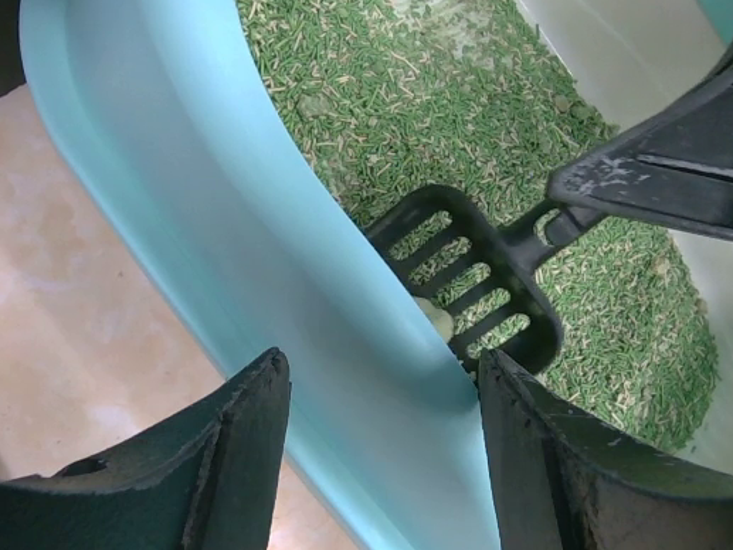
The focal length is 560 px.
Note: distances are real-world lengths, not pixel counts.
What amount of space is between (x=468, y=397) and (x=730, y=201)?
0.464 ft

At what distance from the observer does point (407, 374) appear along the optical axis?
0.142 meters

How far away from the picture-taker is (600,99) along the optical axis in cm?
37.9

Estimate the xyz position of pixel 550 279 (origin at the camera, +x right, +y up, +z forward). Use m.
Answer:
(0.113, -0.003, 0.337)

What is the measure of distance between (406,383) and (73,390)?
17.9 centimetres

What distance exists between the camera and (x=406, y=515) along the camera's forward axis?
0.187 metres

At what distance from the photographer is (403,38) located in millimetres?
334

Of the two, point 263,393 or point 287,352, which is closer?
point 263,393

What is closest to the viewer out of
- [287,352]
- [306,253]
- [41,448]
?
[306,253]

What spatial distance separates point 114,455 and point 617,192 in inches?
8.01

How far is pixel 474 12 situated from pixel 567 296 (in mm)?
192

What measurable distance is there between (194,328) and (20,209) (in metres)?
0.128

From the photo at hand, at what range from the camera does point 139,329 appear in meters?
0.263

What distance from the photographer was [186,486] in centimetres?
7.3

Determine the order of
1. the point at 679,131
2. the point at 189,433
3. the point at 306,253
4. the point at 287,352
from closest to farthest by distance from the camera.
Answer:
the point at 189,433, the point at 306,253, the point at 287,352, the point at 679,131

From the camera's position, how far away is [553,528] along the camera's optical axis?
82 millimetres

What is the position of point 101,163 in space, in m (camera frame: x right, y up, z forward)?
(-0.085, 0.036, 0.180)

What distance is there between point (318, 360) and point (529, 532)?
0.083 m

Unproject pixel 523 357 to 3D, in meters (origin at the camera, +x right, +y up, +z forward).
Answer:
(0.073, -0.039, 0.255)

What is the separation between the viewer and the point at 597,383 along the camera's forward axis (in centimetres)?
34.2

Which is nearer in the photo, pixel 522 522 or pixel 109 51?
pixel 522 522

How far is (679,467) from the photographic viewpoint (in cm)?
7.3

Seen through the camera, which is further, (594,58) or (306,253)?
(594,58)
